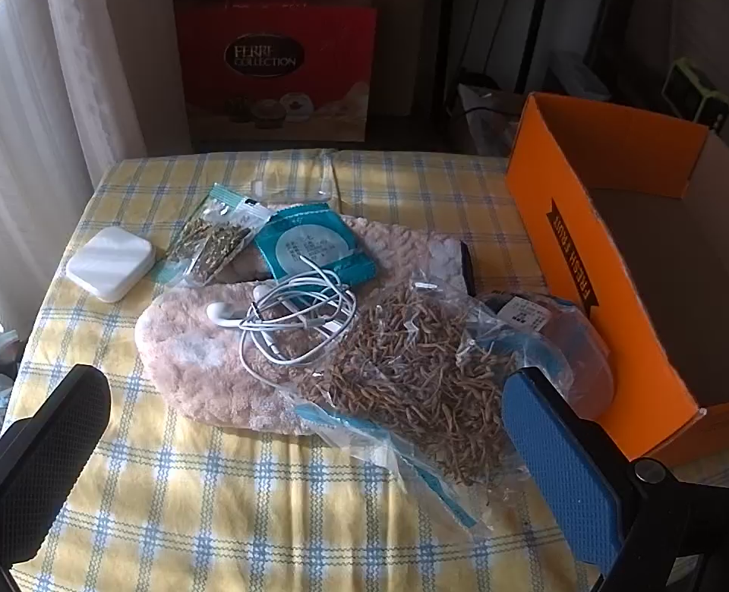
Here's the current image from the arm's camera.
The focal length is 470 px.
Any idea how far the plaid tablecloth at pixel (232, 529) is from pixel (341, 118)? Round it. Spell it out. sixty-three centimetres
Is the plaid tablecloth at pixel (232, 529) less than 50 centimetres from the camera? yes
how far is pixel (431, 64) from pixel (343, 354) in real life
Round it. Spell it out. ninety-one centimetres
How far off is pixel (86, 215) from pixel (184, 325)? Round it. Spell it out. eighteen centimetres
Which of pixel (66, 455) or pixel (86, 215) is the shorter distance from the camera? pixel (66, 455)
